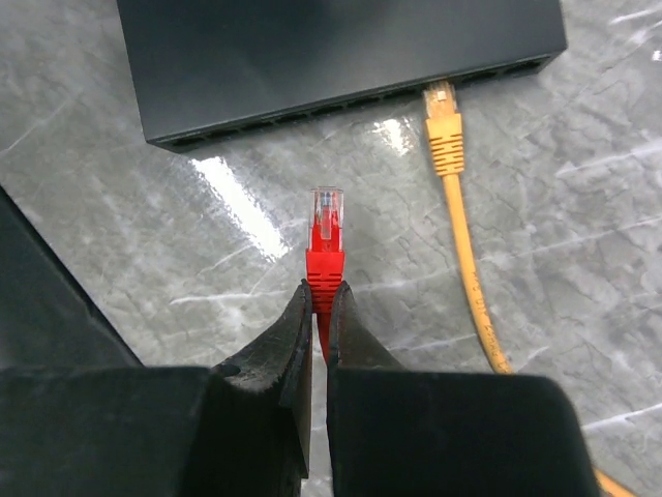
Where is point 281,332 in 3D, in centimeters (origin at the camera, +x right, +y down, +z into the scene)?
(-1.4, 2.1, 9.9)

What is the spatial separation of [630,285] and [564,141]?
0.216 feet

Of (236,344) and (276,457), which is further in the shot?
(236,344)

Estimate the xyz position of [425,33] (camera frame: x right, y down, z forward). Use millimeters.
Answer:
(31, -75, 144)

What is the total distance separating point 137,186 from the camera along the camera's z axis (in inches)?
7.18

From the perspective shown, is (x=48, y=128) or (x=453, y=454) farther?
(x=48, y=128)

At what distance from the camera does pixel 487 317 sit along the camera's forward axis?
0.17 metres

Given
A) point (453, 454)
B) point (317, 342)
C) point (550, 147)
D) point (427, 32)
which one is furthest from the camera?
point (550, 147)

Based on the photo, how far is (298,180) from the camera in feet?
0.58

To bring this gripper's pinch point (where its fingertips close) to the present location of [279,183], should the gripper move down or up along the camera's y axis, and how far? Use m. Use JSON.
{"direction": "up", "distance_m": 0.046}

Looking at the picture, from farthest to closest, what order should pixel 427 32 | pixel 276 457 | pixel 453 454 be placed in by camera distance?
pixel 427 32, pixel 276 457, pixel 453 454

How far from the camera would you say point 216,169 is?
7.04 inches

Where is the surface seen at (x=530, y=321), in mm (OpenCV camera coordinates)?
(81, 32, 171)

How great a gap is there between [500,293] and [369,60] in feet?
0.35

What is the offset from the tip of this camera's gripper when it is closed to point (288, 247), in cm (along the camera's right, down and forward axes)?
(-1.7, -1.8, 2.9)

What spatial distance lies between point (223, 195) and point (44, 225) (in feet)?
0.29

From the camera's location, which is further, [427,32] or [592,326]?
[592,326]

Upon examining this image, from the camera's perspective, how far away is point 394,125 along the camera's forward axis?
0.17 metres

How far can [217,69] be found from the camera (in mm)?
151

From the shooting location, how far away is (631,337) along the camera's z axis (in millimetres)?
168

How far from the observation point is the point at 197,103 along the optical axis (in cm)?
15.2

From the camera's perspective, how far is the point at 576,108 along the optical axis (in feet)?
0.54

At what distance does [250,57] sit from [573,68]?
0.13m

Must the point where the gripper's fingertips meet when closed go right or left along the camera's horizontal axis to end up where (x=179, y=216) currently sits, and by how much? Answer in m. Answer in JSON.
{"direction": "left", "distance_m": 0.066}

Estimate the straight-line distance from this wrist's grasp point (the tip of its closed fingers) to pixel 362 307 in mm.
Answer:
33

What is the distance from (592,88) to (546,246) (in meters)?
0.07
